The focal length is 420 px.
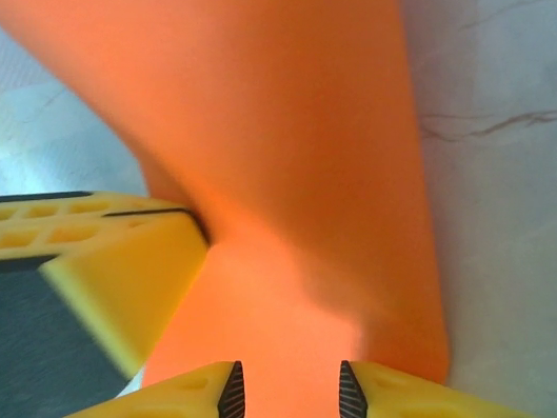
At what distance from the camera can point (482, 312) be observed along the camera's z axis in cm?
7.0

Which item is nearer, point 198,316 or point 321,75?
point 321,75

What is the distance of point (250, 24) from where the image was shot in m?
0.076

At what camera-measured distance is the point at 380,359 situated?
9.3cm

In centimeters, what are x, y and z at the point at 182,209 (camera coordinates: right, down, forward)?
(-2.7, 0.0, 11.6)

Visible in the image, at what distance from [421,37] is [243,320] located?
9.6 centimetres

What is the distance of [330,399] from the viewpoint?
4.54 inches

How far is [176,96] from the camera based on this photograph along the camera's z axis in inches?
3.91

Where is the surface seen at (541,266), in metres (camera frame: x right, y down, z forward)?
(0.039, 0.009, 0.060)

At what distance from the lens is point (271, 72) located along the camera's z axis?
0.077m

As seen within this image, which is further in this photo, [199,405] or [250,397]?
[250,397]

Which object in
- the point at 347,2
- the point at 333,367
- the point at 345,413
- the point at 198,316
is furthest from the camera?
the point at 198,316

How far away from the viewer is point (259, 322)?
0.399 ft

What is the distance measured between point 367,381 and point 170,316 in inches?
2.11

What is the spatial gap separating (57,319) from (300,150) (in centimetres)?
6.2

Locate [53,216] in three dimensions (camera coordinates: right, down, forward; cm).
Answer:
(-5.9, 0.2, 10.9)

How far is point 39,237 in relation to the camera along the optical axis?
9.6 cm

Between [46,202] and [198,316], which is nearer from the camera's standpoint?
[46,202]

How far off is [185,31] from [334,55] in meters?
0.036

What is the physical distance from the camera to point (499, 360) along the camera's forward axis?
7.2 cm

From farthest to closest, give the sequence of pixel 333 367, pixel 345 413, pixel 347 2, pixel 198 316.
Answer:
1. pixel 198 316
2. pixel 333 367
3. pixel 345 413
4. pixel 347 2

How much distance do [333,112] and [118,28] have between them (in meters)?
0.062
